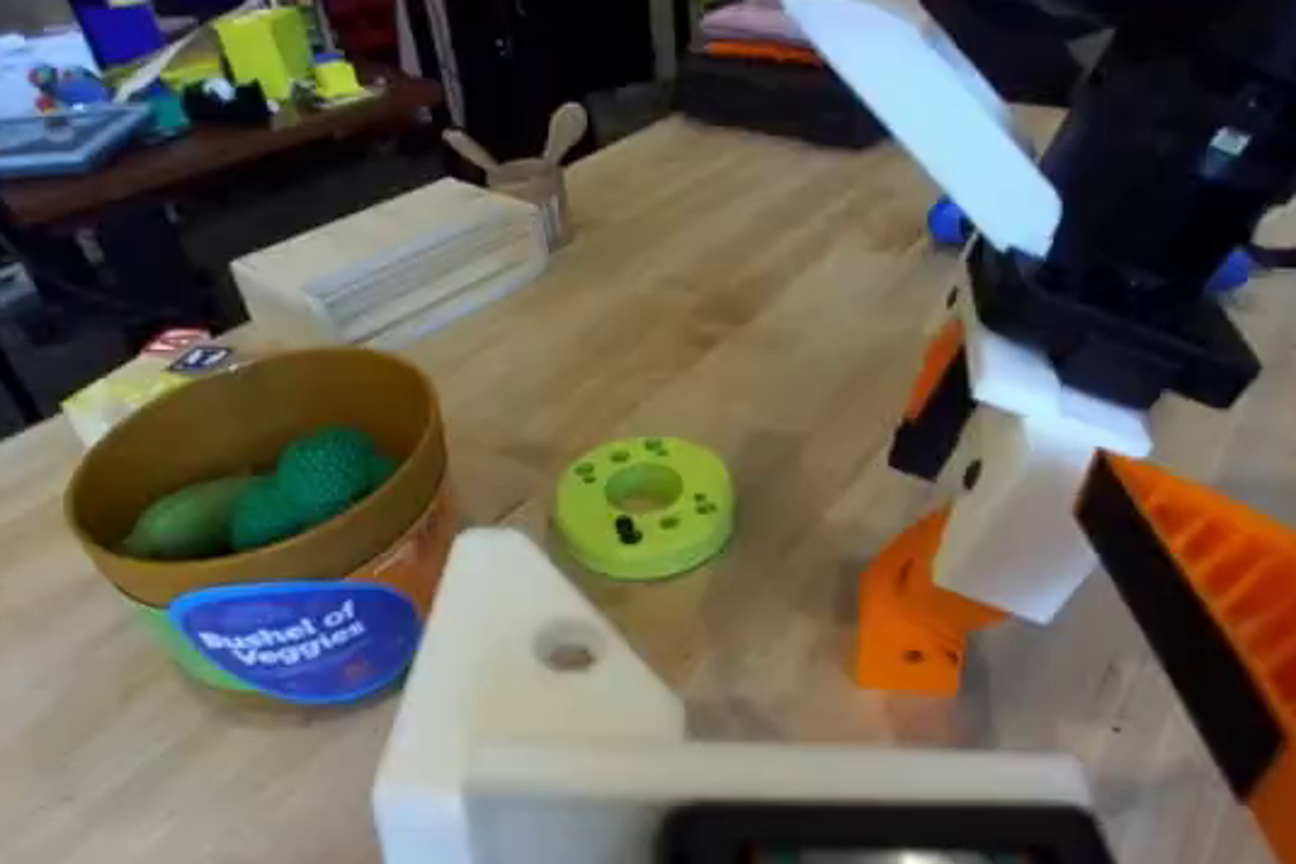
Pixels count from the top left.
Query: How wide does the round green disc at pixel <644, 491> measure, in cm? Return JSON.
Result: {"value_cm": 8.4}
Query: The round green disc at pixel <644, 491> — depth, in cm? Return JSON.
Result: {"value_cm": 44.8}
